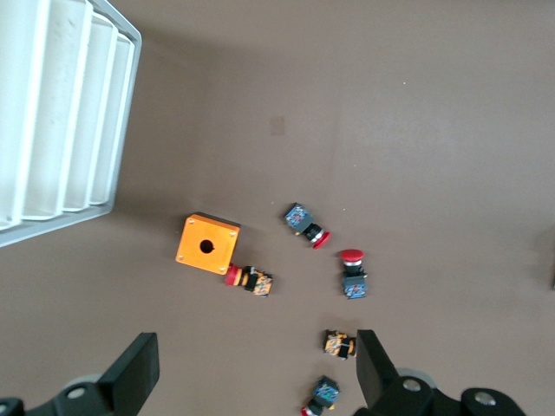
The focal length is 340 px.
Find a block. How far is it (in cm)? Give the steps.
Pixel: (209, 238)
Edges: (182, 235), (233, 251)
Size in pixels = √((233 − 182)² + (251 − 235)²) = 53 px
Actual size ≈ 8.0 cm
Depth = focal length × actual size ÷ size in pixels = 340 × 8.0 ÷ 53 = 51.3 cm
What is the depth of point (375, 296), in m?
0.59
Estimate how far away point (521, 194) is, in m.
0.57
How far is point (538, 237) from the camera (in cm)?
58.2
